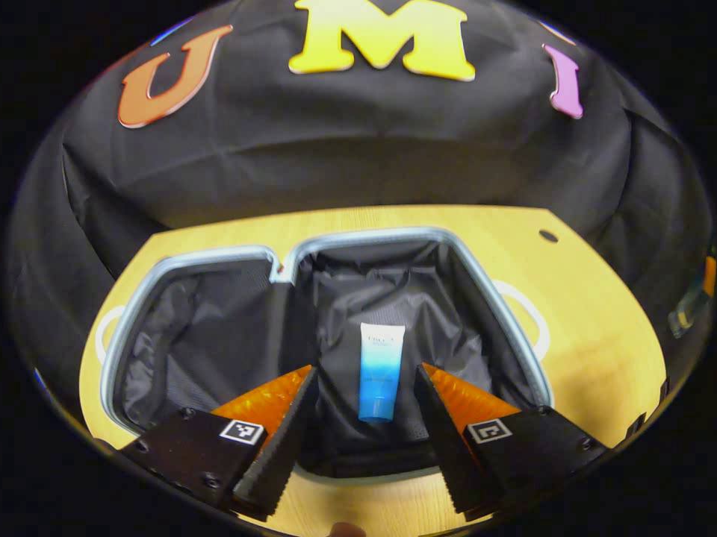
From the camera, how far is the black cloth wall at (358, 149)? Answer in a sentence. Along the camera's viewing axis, the black cloth wall at (358, 149) is 0.397 meters out.
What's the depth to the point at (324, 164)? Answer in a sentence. The distance between the lens and the point at (324, 164) is 0.413 meters.
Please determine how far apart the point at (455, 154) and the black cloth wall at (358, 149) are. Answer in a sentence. From the point at (455, 154) to the black cloth wall at (358, 149) it is 0.201 meters.
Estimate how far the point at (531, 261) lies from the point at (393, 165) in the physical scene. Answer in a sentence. A straight line from the point at (393, 165) to the point at (531, 261) would be 0.347 meters long.
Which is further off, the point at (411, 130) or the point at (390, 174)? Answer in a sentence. Given the point at (411, 130) and the point at (390, 174), the farther one from the lens is the point at (390, 174).
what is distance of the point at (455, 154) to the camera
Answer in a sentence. The point at (455, 154) appears at a camera distance of 0.409 meters.
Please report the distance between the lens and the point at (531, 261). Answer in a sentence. The distance between the lens and the point at (531, 261) is 0.367 meters.
